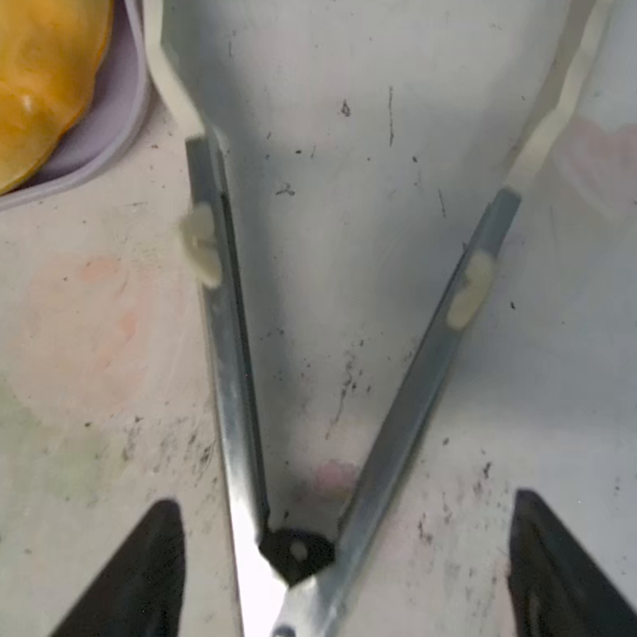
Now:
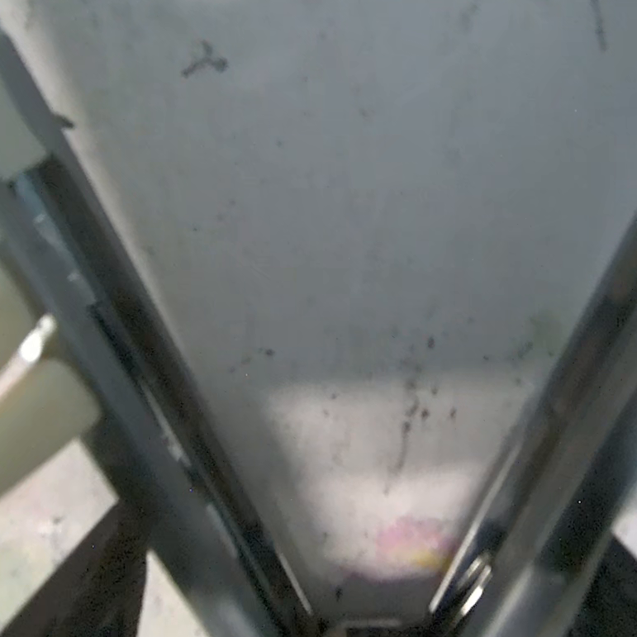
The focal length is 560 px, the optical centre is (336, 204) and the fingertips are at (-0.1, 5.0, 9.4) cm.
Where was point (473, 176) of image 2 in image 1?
[388, 261]
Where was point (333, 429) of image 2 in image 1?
[304, 387]
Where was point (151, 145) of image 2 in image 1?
[255, 220]
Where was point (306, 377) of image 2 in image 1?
[296, 350]
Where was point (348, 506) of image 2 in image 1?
[304, 444]
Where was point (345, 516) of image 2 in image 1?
[302, 450]
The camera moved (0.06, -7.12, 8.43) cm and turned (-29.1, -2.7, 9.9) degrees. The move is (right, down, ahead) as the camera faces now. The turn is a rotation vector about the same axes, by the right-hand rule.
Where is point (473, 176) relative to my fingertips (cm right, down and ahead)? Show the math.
In image 1: (388, 261)
Lens distortion: small
With the camera's turn undone = (388, 261) rotated by (29.1, 2.7, -9.9) degrees = (404, -50)
Shift in y = -50 - 176 = -226 px
Pixels from centre = -50 - 204 = -254 px
Depth = (focal length * move down - pixels from centre * move ahead) / shift = (560 * (-7.12) - (-254) * 8.43) / (-226) = (-3987.2 - (-2141.22)) / (-226) = -1845.98 / (-226) = 8.2 cm
Right of the camera = (x - centre x) * depth / focal length = (473 - 336) * 8.2 / 560 = 2.0 cm
Down from the camera = (y - centre y) * depth / focal length = (176 - 204) * 8.2 / 560 = -0.4 cm
Offset = (right, down, depth) - fingertips = (2.0, -0.4, 8.2) - (-0.1, 5.0, 9.4) = (2.1, -5.4, -1.2) cm
Between the fingers? no
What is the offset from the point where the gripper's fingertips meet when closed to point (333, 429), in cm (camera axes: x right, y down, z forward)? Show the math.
In image 1: (304, 387)
Lens distortion: small
With the camera's turn undone = (304, 387) rotated by (29.1, 2.7, -9.9) degrees = (338, 97)
Shift in y = 97 - 429 = -332 px
Pixels from centre = 97 - 204 = -107 px
Depth = (focal length * move down - pixels from centre * move ahead) / shift = (560 * (-7.12) - (-107) * 8.43) / (-332) = (-3987.2 - (-902.01)) / (-332) = -3085.19 / (-332) = 9.3 cm
Right of the camera ≈ -0.1 cm
Down from the camera ≈ 3.5 cm
Offset = (right, down, depth) - fingertips = (-0.1, 3.5, 9.3) - (-0.1, 5.0, 9.4) = (0.0, -1.5, -0.1) cm
Between the fingers? maybe
